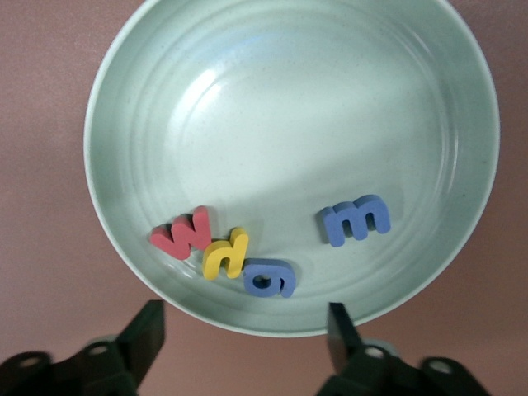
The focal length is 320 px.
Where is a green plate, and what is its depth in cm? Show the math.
Location: (164, 100)
Edge pixels: (86, 168), (496, 168)
Size in pixels = 496 - 86 = 410 px
Physical size ~ 19.6 cm
Distance = focal length * physical size / size in pixels = 320 * 19.6 / 410 = 15.3 cm
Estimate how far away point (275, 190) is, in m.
0.18
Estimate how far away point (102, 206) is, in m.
0.16
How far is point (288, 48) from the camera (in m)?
0.15
